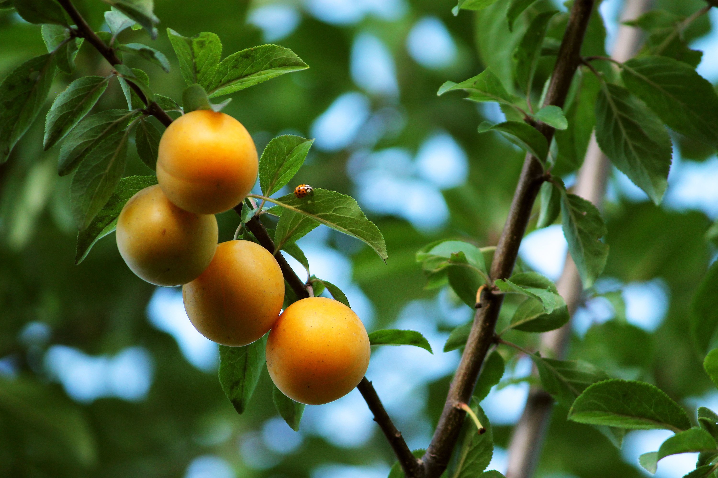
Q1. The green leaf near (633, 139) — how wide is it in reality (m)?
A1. 0.027m

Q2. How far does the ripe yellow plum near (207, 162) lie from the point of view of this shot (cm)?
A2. 29.9cm

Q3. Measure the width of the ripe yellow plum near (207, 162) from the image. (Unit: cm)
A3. 3.3cm

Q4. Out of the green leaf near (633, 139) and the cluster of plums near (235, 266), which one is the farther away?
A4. the green leaf

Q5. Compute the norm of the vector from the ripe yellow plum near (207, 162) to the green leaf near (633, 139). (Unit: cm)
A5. 19.6cm

